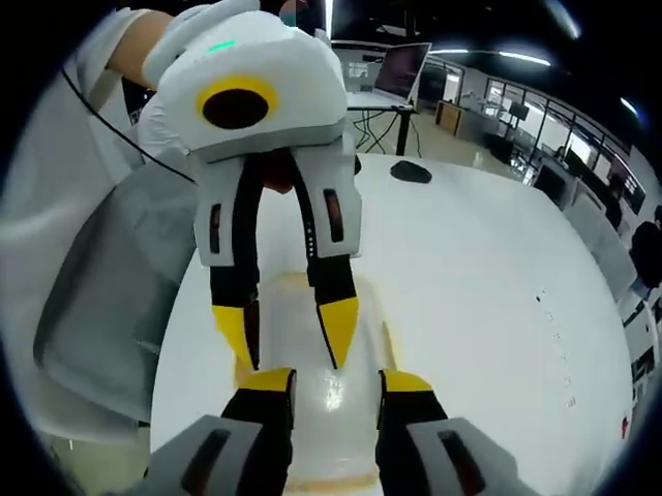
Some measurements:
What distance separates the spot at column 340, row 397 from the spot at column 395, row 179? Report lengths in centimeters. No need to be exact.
45 centimeters
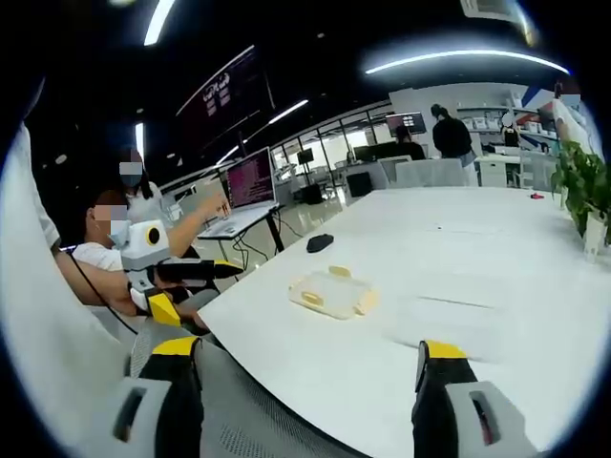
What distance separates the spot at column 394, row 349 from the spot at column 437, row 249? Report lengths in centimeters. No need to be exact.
31 centimeters
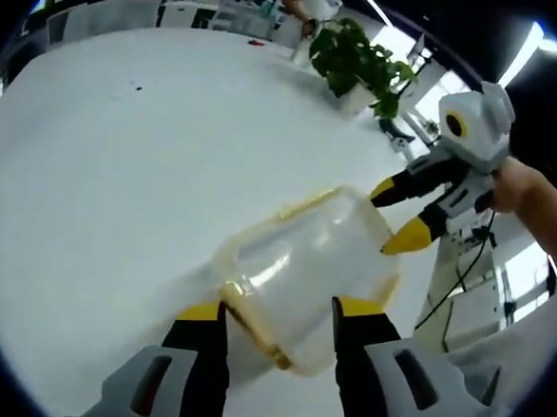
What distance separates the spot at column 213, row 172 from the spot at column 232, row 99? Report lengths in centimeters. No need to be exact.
19 centimeters
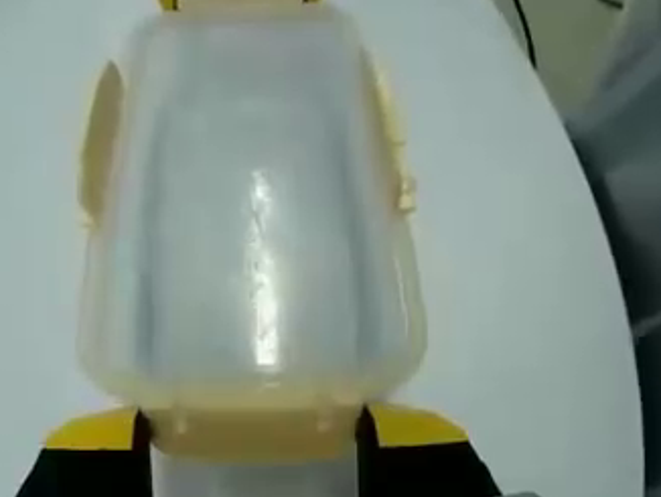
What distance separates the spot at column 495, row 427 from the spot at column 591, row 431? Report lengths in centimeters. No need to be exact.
7 centimeters
